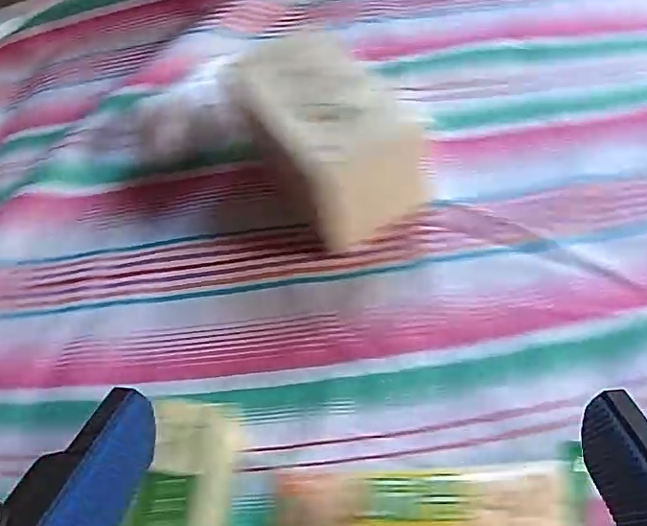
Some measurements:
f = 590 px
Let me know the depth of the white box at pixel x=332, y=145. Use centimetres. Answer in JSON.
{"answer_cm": 22.1}
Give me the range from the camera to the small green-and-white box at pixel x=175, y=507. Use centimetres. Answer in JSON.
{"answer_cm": 17.6}
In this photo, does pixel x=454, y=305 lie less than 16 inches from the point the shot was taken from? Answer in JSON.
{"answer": true}
